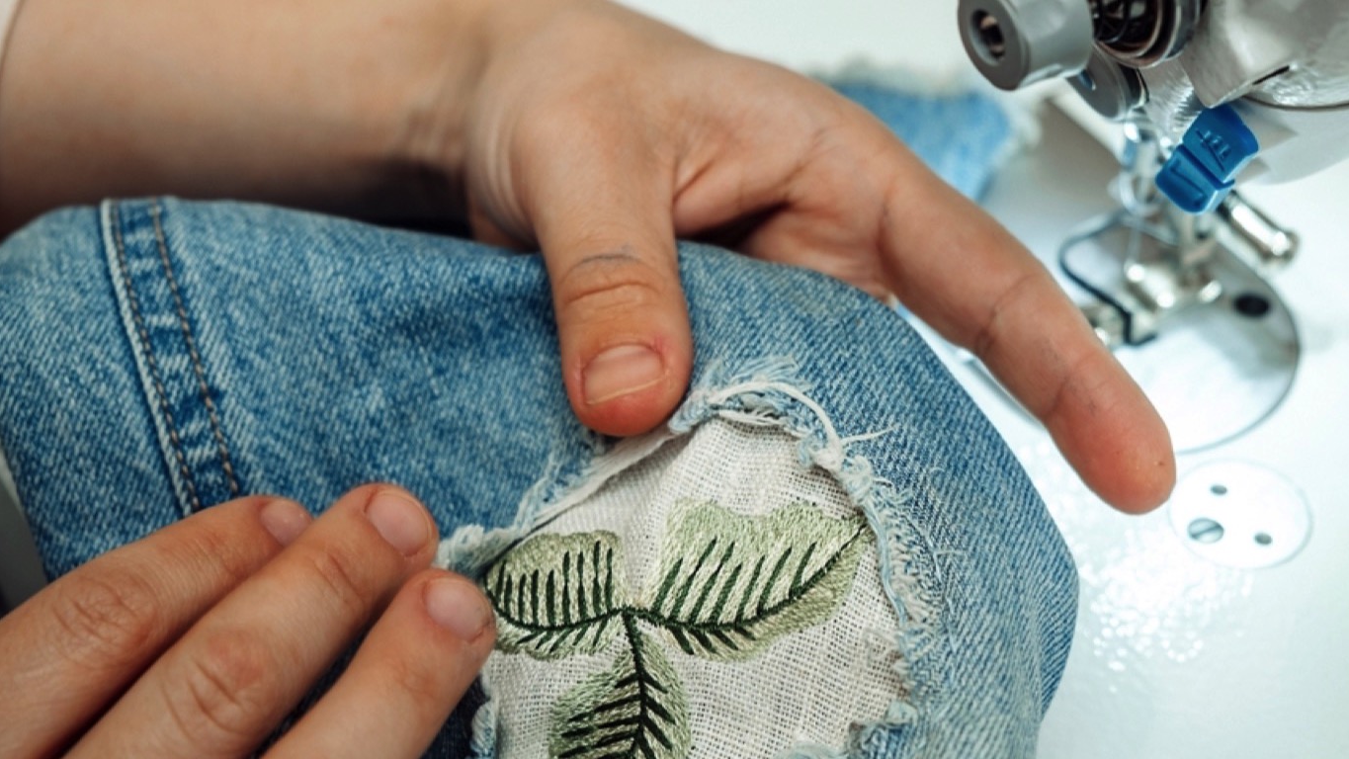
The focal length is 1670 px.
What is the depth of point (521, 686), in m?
0.29
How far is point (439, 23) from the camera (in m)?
0.42
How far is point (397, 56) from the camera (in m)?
0.42
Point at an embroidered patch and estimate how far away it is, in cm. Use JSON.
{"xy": [678, 639], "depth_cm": 28.7}
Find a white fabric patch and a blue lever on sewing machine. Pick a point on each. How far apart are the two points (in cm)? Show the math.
White fabric patch: pixel (715, 689), depth ≈ 28.2 cm
Blue lever on sewing machine: pixel (1208, 160), depth ≈ 29.9 cm
Difference in the image plane ≈ 12.7 cm
Depth difference = 29.9 - 28.2 = 1.7 cm
Total distance = sqrt(difference in the image plane^2 + depth difference^2) = sqrt(12.7^2 + 1.7^2) = 12.8 cm
